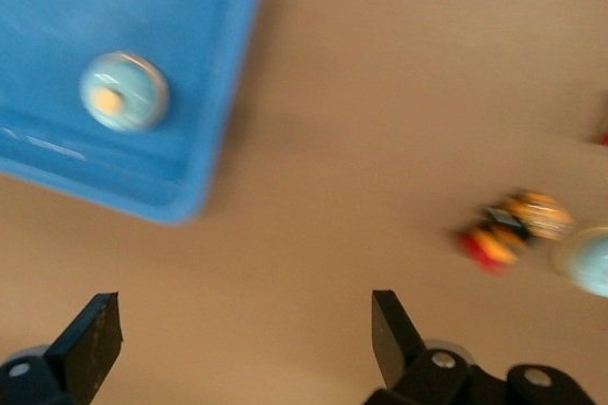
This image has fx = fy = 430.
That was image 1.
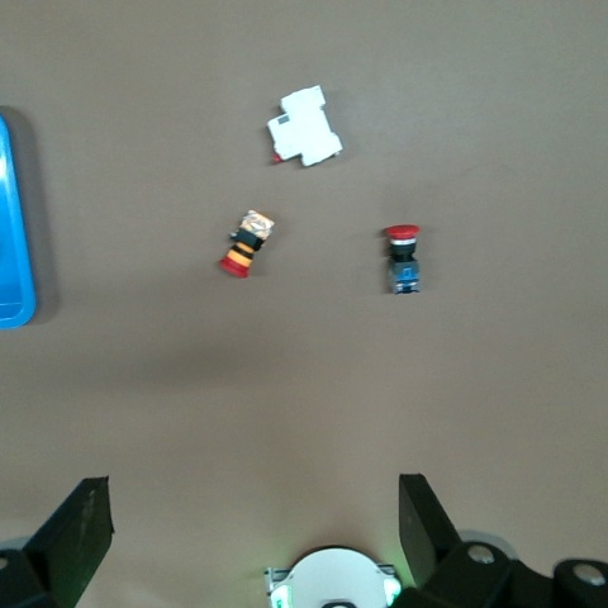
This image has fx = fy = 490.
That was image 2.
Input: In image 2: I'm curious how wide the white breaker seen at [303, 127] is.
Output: 2.5 inches
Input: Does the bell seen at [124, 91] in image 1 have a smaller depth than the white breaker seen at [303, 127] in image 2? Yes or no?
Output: yes
